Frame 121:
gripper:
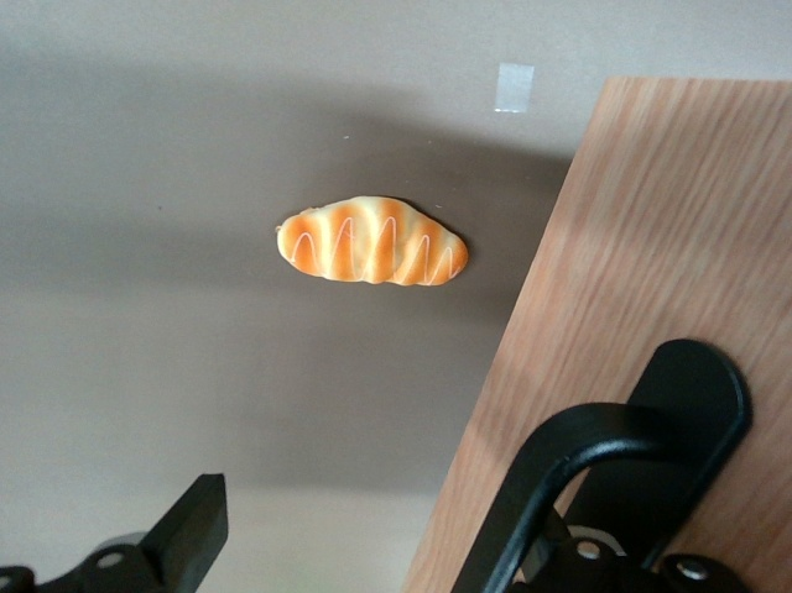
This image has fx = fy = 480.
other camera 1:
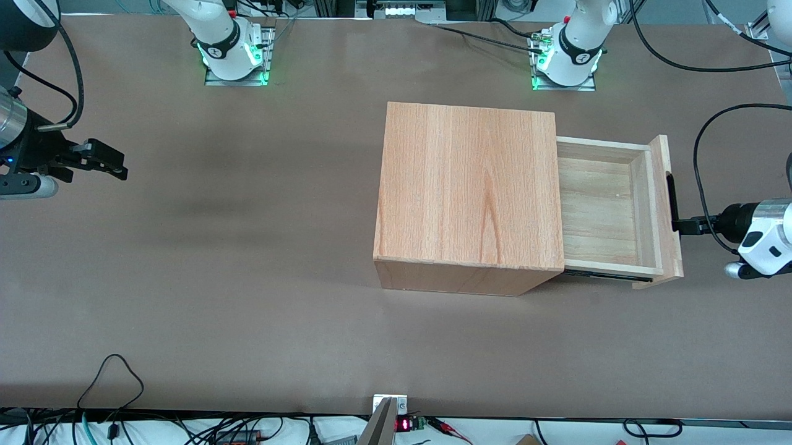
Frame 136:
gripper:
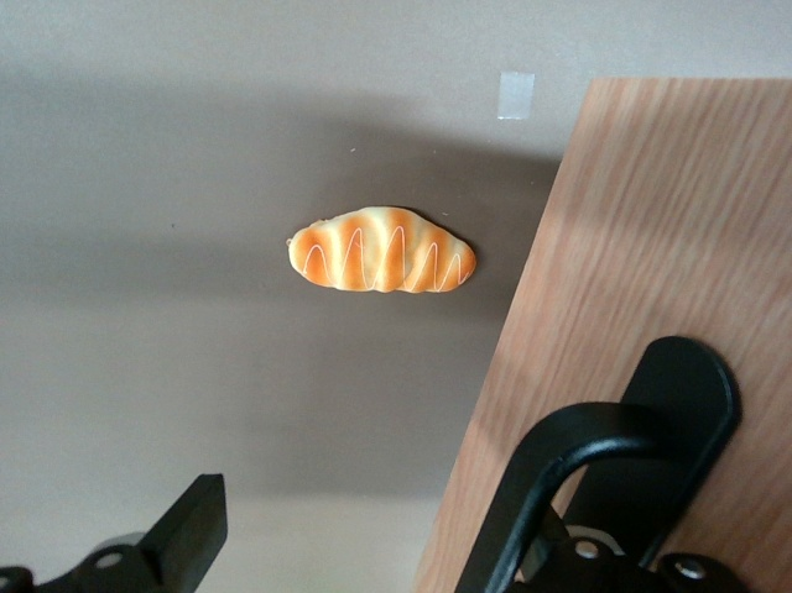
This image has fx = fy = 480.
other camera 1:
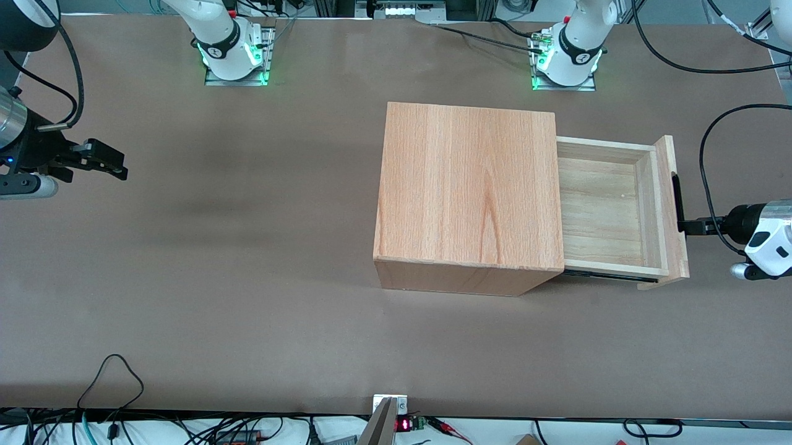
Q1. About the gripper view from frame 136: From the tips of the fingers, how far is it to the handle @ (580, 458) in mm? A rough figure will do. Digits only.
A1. 78

